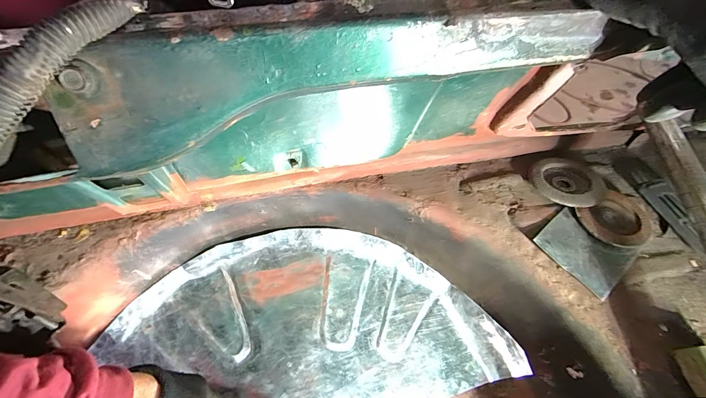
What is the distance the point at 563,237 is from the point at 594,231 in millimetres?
36

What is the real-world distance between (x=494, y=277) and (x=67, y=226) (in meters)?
0.49

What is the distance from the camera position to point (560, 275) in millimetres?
353

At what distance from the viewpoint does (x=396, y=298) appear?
0.45 m

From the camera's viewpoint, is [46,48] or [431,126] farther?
[431,126]

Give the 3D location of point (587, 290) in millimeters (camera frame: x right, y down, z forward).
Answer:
(248, 97, 342)

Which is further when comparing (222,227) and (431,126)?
(222,227)

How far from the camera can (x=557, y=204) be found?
39.2 centimetres

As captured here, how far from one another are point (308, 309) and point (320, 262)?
0.07 meters

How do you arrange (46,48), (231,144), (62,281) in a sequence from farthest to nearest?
(62,281)
(231,144)
(46,48)

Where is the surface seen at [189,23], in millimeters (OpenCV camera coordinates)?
(-83, -89, 163)

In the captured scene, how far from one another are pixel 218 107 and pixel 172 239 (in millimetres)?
286

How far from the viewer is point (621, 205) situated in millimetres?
394

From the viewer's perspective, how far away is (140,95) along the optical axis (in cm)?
15.4

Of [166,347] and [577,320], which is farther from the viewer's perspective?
[166,347]

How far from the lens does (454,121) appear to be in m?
0.37

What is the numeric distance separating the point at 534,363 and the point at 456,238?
175mm

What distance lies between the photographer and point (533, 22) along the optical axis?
185 mm

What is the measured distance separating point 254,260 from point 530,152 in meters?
0.41

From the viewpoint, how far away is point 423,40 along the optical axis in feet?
0.58

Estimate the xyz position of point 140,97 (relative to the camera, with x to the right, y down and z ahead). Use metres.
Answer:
(-0.102, -0.049, 0.154)

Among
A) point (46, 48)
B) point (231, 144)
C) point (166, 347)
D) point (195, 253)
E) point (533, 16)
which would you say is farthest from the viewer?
point (195, 253)

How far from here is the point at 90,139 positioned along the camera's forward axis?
0.15m
